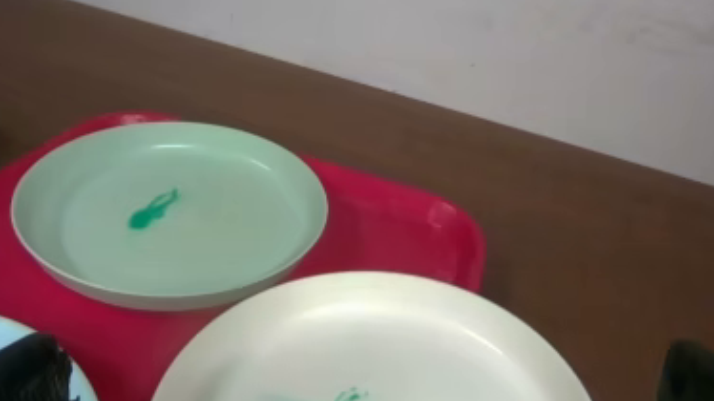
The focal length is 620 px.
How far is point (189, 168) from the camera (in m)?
0.445
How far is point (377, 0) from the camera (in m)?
0.616
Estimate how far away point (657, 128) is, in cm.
57.8
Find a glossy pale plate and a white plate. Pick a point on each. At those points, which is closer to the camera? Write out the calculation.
Glossy pale plate: pixel (170, 209), depth ~ 40.5 cm
White plate: pixel (451, 398), depth ~ 30.1 cm
Depths: 30.1 < 40.5
Closer to the camera: white plate
